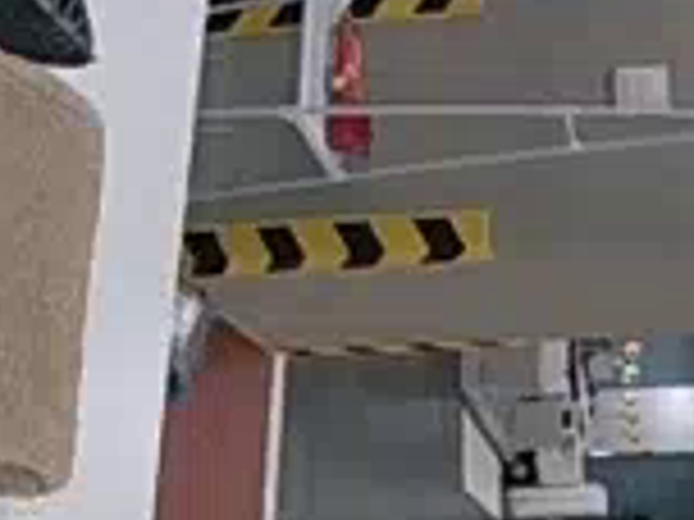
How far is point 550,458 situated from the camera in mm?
8858

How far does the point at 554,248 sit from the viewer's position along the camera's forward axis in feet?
7.239

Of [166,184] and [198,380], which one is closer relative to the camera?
[166,184]

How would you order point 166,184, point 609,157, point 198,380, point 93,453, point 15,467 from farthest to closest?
point 198,380 → point 609,157 → point 166,184 → point 93,453 → point 15,467

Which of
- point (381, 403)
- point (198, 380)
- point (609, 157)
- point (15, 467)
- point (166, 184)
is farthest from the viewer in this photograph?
point (381, 403)

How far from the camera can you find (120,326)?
22.61 inches

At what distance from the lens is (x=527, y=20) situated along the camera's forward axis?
2.399m

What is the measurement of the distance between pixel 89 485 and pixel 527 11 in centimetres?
209.0

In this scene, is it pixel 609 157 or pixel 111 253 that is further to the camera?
pixel 609 157

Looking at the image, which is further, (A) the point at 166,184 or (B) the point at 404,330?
(B) the point at 404,330

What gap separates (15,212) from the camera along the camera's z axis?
16.03 inches

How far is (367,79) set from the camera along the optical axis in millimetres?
2461

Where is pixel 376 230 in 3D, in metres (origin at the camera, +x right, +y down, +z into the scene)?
(0.075, -0.067, 2.307)

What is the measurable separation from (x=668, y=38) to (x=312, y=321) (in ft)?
3.934

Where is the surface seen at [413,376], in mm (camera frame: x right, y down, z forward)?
(364, 622, 5283)

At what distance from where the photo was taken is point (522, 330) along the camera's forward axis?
275.8 cm

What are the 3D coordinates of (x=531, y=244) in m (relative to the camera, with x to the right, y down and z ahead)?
(0.419, -0.036, 2.205)

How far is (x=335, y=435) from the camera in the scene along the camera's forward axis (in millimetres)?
3899

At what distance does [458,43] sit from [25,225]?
6.958 ft

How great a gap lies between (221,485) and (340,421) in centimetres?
115.3

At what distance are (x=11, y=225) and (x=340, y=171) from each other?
6.116 ft

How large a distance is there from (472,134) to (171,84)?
1705mm

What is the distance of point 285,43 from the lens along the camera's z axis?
8.340 ft
